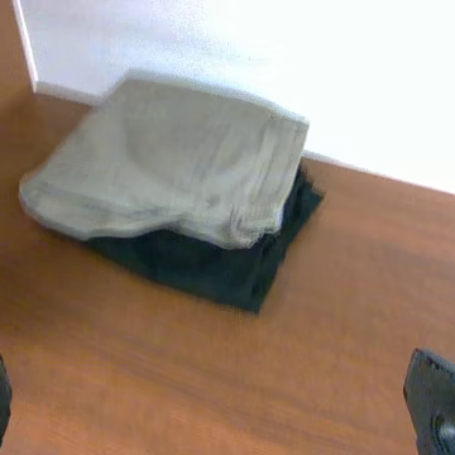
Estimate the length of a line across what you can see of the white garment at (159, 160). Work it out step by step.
True span ≈ 28.9 cm
Edges: (51, 155), (296, 168)
Span in the image = sqrt((296 - 51)^2 + (168 - 155)^2) = 245 px
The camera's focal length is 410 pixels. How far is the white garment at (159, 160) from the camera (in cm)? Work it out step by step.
Depth = focal length * true span / span in the image = 410 * 28.9 / 245 = 48.4 cm
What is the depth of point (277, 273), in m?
0.466
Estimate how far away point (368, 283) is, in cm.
46.3
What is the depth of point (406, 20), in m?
0.478
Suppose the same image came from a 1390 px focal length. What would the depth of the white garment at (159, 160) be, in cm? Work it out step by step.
Depth = focal length * true span / span in the image = 1390 * 28.9 / 245 = 164.0 cm
